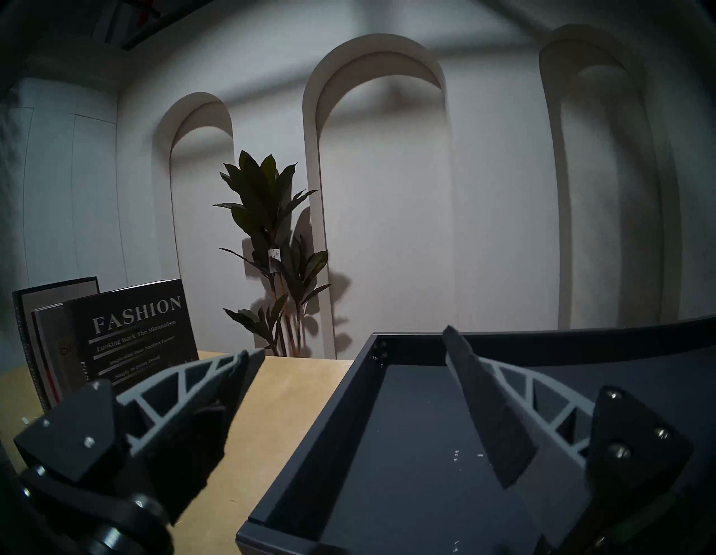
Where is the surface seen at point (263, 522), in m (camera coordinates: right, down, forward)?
(-0.052, 0.141, 0.135)

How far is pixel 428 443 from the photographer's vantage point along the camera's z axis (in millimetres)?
269

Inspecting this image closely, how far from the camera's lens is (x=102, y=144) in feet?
5.671

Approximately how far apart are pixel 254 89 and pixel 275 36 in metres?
0.371

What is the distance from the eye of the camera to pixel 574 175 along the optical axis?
132.0cm

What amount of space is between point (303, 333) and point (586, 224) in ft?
5.759

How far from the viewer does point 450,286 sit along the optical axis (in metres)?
1.576

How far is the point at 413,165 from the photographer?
1.542 metres

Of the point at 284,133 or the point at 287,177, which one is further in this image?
the point at 284,133

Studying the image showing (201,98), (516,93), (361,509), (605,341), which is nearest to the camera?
(361,509)

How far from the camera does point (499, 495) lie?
0.629 ft

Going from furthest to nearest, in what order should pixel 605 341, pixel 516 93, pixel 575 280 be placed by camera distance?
pixel 575 280 > pixel 516 93 > pixel 605 341

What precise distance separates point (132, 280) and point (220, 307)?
0.818 meters

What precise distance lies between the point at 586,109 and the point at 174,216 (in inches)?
114.44

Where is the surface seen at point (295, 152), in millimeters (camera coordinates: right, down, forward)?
(-337, -727, 1517)

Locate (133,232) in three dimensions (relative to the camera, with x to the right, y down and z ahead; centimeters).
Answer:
(-173.7, -36.9, 192.9)

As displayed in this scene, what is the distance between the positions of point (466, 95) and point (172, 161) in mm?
2146

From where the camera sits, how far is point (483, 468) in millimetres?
225

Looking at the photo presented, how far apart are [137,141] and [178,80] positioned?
0.574 metres

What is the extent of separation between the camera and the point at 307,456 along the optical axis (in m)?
0.193

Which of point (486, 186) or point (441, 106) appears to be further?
point (441, 106)

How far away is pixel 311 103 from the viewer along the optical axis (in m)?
1.552
